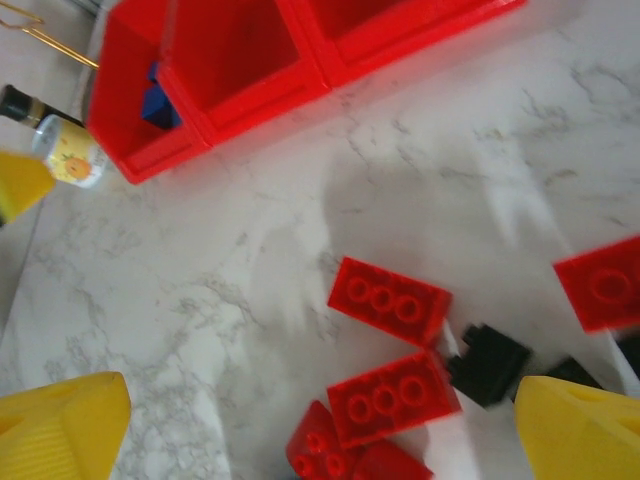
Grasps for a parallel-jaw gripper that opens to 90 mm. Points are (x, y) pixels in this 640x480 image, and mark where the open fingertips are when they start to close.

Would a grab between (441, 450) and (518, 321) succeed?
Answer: No

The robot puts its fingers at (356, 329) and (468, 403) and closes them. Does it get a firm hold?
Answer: No

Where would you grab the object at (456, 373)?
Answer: [[447, 336], [542, 392]]

